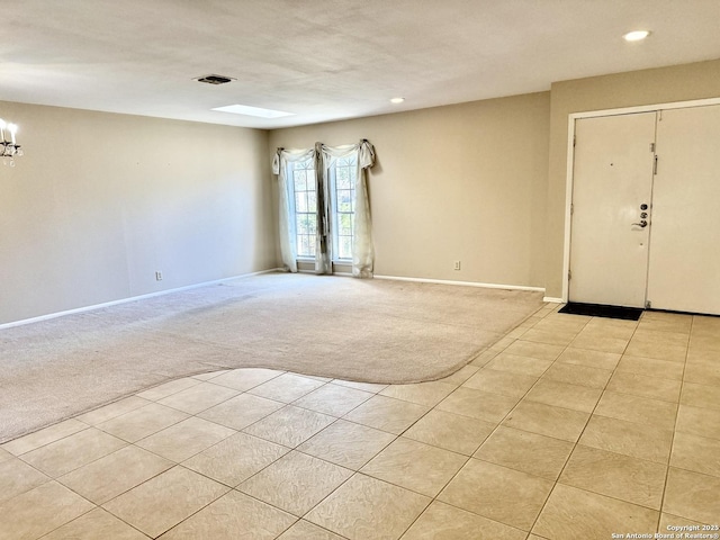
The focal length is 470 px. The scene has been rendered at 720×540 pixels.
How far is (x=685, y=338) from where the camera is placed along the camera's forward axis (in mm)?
4133

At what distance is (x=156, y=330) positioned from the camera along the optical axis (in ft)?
16.3

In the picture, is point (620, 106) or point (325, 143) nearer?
point (620, 106)

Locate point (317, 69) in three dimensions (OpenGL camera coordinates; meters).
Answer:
(-0.38, 1.82, -4.29)

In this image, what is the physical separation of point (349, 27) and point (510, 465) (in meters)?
2.89

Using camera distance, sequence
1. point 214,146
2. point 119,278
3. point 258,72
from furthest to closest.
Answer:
point 214,146 > point 119,278 > point 258,72

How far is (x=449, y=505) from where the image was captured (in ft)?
6.68

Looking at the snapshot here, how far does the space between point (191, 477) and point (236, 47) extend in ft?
9.82

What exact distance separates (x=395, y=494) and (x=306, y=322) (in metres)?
3.05

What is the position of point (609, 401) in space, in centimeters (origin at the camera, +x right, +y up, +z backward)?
(157, -83, -298)

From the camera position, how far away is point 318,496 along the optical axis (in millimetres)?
2141

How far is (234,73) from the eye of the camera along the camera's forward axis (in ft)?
14.3

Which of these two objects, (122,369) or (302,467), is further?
(122,369)

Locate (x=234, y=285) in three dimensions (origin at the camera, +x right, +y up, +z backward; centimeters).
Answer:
(-194, -23, -730)

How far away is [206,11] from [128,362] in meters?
2.81

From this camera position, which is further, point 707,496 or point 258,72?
point 258,72

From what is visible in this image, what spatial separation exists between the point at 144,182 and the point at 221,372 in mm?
3902

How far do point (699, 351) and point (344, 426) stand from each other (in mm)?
2997

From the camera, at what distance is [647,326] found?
4496mm

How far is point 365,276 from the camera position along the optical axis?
7.60 metres

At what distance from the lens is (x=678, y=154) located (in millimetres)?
4703

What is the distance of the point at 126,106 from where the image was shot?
18.7 ft

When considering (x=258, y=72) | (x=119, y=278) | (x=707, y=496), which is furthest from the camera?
(x=119, y=278)
